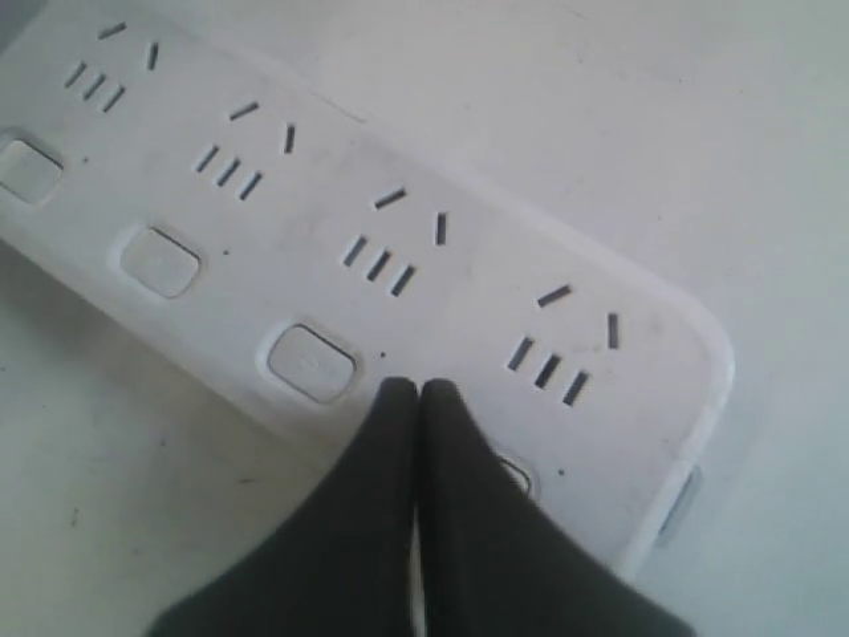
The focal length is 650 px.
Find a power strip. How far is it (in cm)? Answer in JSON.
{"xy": [299, 262], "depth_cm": 13.0}
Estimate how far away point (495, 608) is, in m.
0.066
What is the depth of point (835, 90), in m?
0.156
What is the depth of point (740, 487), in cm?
13.6
